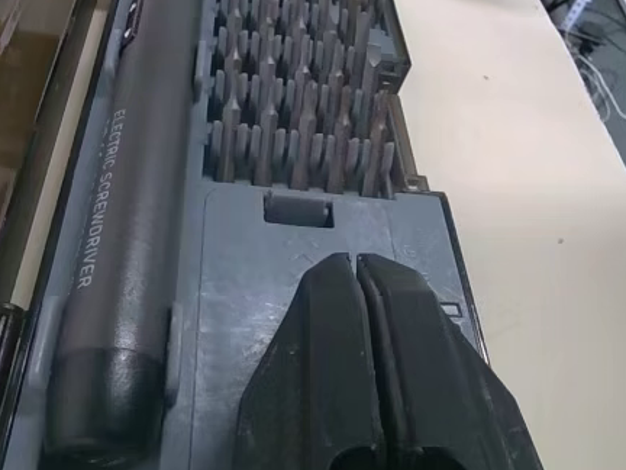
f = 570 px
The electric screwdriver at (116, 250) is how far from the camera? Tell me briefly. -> The camera is 90mm from the electric screwdriver at (116, 250).
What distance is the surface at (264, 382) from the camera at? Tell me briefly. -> The surface at (264, 382) sits about 76mm away.
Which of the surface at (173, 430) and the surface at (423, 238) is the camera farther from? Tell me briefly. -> Farther: the surface at (423, 238)
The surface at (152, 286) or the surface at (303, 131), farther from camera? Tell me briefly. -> The surface at (303, 131), I'd say.
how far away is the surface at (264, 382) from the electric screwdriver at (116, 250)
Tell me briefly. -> It's about 33mm.
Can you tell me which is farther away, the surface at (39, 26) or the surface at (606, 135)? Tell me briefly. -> The surface at (606, 135) is more distant.
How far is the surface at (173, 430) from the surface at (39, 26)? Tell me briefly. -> I get 115mm.
